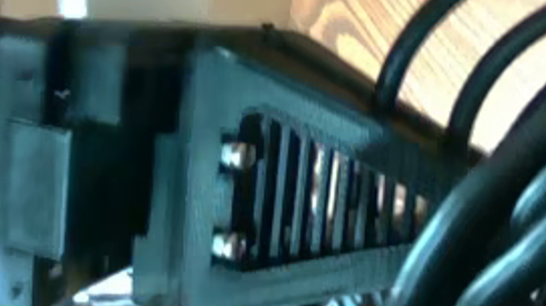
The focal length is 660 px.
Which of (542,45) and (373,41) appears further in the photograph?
(373,41)

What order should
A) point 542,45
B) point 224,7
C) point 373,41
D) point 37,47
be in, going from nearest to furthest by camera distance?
point 37,47, point 542,45, point 373,41, point 224,7

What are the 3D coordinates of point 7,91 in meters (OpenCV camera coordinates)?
(-0.054, -0.013, 0.137)

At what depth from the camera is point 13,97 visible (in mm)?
136

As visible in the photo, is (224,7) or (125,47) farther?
(224,7)

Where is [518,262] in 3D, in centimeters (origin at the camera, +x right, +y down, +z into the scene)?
(3.0, 1.3, 7.9)

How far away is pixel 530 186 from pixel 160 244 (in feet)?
0.293

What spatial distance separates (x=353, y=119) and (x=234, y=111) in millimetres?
25

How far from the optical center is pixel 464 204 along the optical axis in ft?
0.269

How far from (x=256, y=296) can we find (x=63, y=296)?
0.135 ft

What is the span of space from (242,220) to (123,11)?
0.190 feet

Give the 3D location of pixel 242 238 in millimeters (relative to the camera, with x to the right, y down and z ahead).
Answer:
(-6, 18, 145)

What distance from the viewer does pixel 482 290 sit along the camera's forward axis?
82 mm

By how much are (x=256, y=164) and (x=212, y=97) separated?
18mm

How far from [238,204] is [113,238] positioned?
0.028m

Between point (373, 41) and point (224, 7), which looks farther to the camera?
point (224, 7)

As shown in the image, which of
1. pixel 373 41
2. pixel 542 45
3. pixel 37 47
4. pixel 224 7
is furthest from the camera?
pixel 224 7

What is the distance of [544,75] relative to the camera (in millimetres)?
325

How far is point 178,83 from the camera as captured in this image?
0.463 ft

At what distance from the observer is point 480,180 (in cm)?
8.2

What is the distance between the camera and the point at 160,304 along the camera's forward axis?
3.60 inches

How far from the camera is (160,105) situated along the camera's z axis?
139 mm

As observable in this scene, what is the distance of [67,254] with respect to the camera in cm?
14.0
